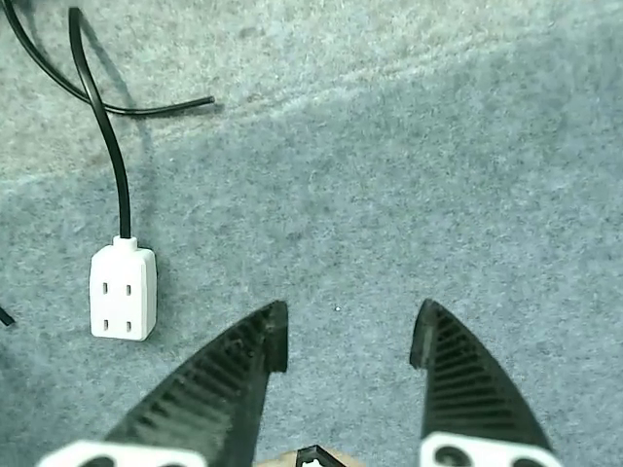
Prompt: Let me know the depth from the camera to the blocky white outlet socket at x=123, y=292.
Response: 0.232m

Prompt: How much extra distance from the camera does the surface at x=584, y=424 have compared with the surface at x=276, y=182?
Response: 0.040m

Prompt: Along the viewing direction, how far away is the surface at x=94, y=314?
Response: 0.236m

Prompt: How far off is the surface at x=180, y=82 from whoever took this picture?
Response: 0.230m

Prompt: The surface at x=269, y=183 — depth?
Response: 0.242m

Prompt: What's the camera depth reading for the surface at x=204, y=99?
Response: 0.226m

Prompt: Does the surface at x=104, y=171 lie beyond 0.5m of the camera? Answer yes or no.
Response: no

